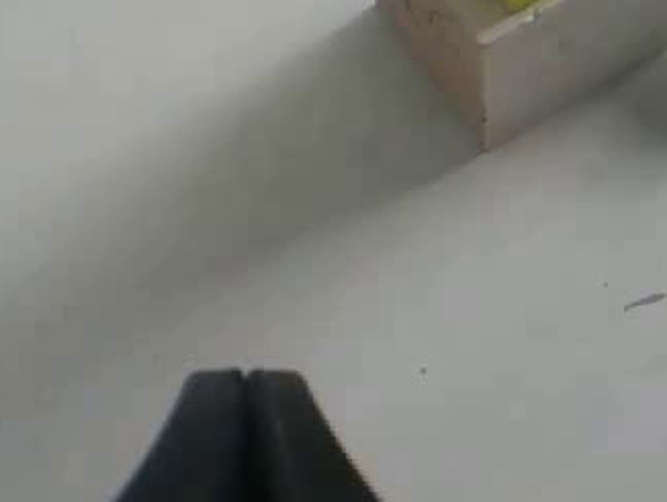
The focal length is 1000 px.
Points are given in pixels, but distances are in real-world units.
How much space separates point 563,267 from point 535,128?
0.176 ft

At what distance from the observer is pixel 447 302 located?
14.27 inches

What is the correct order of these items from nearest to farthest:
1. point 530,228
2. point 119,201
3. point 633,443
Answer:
point 633,443, point 530,228, point 119,201

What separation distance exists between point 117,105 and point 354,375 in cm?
15.0

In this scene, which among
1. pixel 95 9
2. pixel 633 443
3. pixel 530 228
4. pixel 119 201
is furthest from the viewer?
pixel 95 9

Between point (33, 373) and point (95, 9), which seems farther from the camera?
point (95, 9)

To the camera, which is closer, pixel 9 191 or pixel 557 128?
pixel 557 128

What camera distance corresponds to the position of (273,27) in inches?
16.09

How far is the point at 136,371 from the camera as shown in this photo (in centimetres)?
37.1

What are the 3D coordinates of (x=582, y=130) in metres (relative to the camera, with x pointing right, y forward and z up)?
(0.090, 0.375, 0.044)

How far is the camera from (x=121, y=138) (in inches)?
15.87

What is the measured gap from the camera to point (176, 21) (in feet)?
1.368

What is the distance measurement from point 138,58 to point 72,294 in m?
0.104

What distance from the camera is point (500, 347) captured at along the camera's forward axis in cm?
35.5

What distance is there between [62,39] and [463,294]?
0.666ft

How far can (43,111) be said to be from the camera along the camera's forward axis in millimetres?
412

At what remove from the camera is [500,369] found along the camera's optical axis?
0.353 metres

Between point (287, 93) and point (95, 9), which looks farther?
point (95, 9)

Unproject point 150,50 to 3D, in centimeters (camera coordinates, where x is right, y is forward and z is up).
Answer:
(-7.7, 41.5, 8.4)

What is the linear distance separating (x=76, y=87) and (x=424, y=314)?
175 mm

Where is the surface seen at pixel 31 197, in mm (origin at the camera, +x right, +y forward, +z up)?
(-123, 400, 21)

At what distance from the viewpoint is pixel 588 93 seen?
0.379 m

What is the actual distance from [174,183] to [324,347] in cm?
8.9
